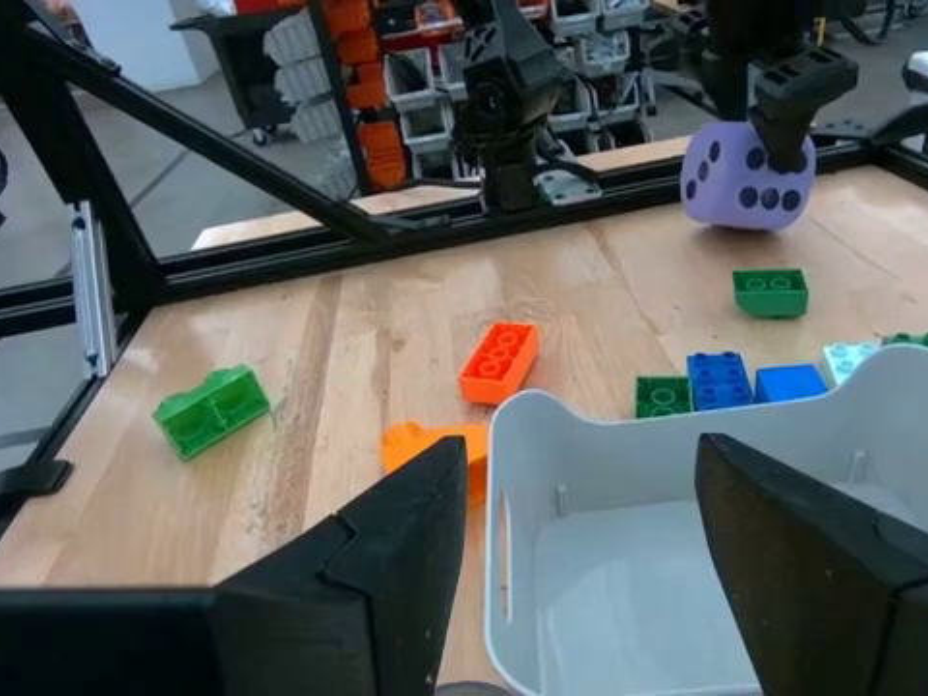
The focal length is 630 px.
Input: Is the green brick near x=203, y=414 less than 70 centimetres away from the gripper tips or not?
Output: yes
Input: How far in front of the tool tip does the purple die near x=737, y=194 sit along the gripper's axis, ignoring sideways offset?
Output: 40.3 centimetres
Input: left or right of the gripper, the purple die near x=737, y=194?
Output: right
